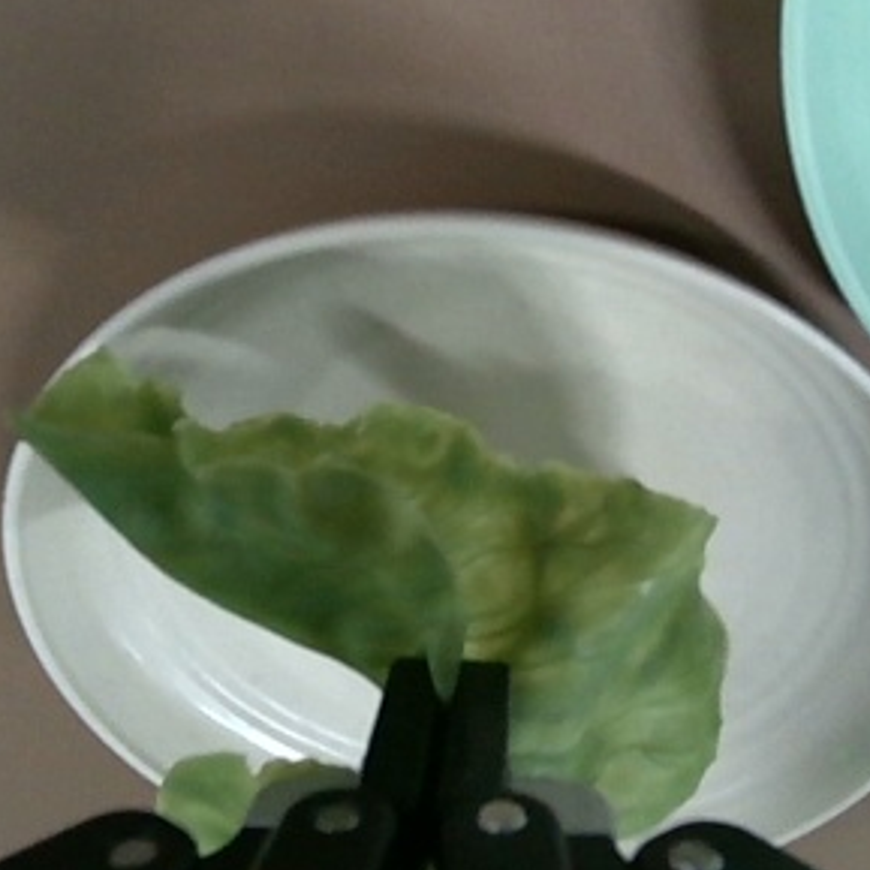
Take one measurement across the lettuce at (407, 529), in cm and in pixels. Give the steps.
Real span ≈ 10.6 cm
Edges: (93, 355), (717, 701)
Span in the image = √((717 - 93)² + (701 - 355)²) = 714 px
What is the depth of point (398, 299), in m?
0.214
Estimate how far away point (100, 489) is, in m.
0.160
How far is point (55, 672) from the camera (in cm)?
25.5
